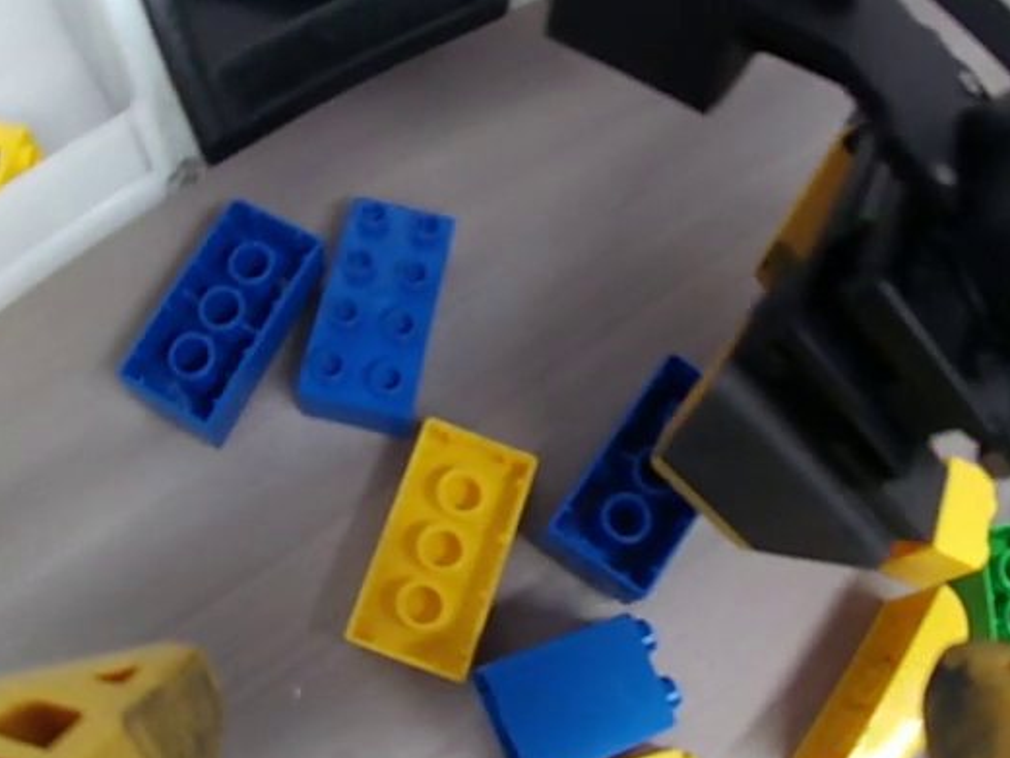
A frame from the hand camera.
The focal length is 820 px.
Is the yellow brick @ x=450, y=530 narrow enough for the robot's fingers, which open to 8 centimeters?
Yes
To land on the small blue brick @ x=574, y=700, should the yellow brick @ x=450, y=530 move up or down on screen?
down
